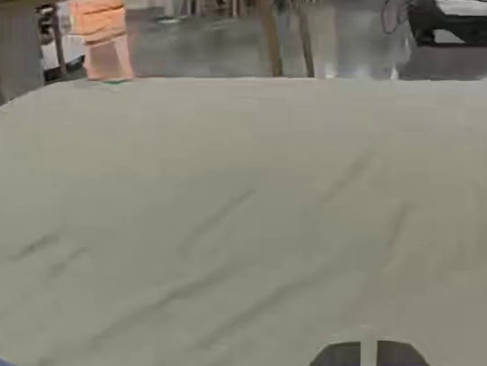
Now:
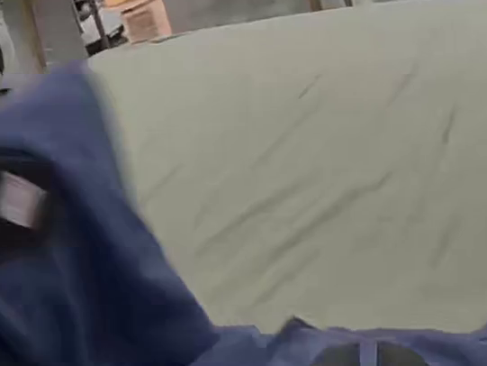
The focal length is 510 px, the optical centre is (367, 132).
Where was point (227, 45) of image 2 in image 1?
[183, 99]
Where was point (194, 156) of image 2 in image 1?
[133, 216]
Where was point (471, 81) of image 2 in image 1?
[427, 176]
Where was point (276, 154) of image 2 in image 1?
[218, 228]
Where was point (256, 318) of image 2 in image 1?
out of view
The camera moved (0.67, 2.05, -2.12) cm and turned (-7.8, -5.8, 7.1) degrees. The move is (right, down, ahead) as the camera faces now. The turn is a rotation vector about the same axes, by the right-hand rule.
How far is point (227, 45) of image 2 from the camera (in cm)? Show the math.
Match in image 1: (183, 99)
Lens distortion: too large to triangulate
Estimated depth ≈ 108.7 cm
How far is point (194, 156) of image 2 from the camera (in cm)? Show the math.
Match in image 1: (133, 216)
Lens distortion: too large to triangulate
Estimated depth ≈ 60.4 cm
